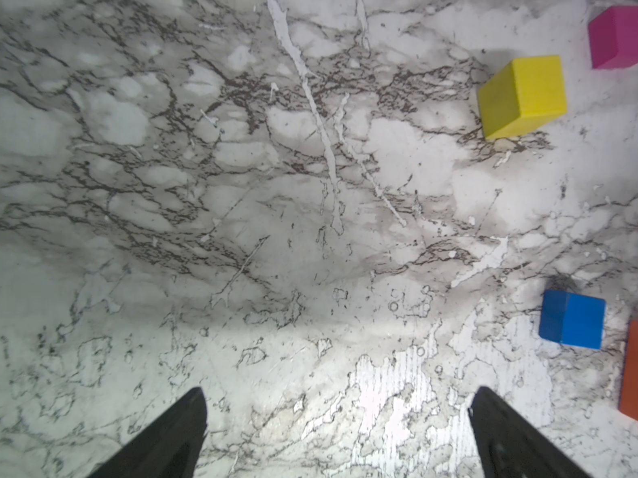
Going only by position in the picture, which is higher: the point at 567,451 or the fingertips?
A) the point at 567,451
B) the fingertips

B

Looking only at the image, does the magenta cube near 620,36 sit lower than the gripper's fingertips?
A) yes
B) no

B

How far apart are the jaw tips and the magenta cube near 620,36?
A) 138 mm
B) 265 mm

B

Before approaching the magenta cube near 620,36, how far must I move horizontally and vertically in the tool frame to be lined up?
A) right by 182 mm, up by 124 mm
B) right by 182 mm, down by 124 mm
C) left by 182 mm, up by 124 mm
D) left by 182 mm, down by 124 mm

A

